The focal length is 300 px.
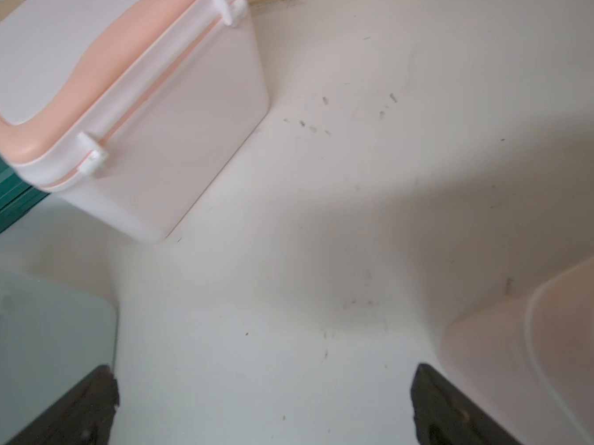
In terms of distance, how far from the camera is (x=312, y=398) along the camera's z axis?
0.234 m

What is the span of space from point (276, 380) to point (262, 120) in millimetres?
253

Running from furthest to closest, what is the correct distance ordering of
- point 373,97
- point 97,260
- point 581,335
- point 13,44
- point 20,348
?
point 373,97 > point 97,260 > point 13,44 > point 20,348 > point 581,335

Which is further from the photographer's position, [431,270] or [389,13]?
[389,13]

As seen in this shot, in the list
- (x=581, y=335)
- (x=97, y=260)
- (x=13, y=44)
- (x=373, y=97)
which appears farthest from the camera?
(x=373, y=97)

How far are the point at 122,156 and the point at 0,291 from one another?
10.6cm

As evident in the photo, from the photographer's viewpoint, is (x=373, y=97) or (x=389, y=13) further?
(x=389, y=13)

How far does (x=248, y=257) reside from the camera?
0.281m

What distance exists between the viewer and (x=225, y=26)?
0.742 ft

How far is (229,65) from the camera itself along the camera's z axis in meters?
0.249

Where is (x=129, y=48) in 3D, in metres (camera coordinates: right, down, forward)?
(-0.110, -0.107, 0.179)

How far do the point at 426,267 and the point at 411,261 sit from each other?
0.46 inches

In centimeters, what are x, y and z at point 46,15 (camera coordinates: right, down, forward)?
(-19.9, -15.4, 20.7)

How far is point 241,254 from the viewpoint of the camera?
282 millimetres

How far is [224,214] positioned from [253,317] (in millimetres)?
102

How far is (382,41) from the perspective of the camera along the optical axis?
372 mm

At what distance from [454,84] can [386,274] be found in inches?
8.27

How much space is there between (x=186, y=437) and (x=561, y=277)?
0.832 feet

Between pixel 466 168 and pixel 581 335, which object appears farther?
pixel 466 168

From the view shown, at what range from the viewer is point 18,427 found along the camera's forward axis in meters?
0.158

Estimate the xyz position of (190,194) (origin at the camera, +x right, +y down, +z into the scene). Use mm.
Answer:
(-108, -27, 287)

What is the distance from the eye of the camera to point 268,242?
285mm

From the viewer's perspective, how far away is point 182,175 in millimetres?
263
